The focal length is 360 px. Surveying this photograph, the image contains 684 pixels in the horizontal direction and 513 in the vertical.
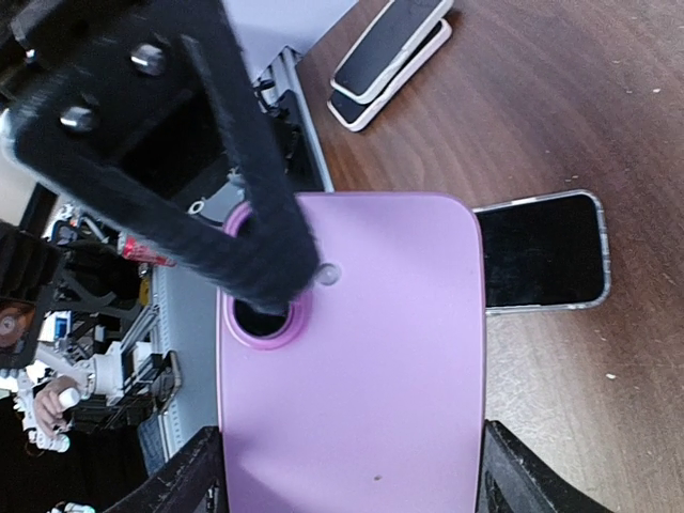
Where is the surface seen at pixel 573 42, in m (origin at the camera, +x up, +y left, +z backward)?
(0.169, -0.180, -0.216)

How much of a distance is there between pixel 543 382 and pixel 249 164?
0.727 feet

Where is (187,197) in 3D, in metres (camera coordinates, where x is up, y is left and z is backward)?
(0.019, 0.054, -0.114)

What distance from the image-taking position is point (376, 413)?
8.5 centimetres

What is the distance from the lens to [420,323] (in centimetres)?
8.8

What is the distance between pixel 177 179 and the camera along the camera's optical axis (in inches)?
4.10

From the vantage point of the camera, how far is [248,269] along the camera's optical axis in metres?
0.07

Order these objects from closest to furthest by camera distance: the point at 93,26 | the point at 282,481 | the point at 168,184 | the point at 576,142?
the point at 93,26 < the point at 282,481 < the point at 168,184 < the point at 576,142

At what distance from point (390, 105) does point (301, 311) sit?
30.5cm

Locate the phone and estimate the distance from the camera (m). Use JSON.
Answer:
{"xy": [540, 251], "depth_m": 0.214}

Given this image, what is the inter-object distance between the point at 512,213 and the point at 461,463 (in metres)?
0.19

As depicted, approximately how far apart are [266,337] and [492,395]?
0.20 meters

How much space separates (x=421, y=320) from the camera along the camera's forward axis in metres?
0.09

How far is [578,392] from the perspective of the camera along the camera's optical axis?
18.5cm

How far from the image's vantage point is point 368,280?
3.56 inches

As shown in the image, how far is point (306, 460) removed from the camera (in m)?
0.08

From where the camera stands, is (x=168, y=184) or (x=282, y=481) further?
(x=168, y=184)
